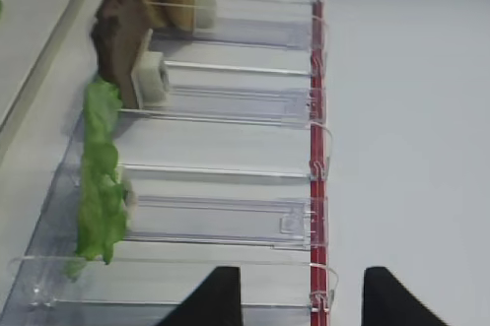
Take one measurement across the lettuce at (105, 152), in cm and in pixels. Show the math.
True size ≈ 9.7 cm
Endpoints: (100, 255), (110, 84)
Size in the image = √((110 − 100)² + (255 − 84)²) = 171 px
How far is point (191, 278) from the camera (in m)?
0.304
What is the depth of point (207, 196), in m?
0.343
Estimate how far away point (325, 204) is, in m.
0.346
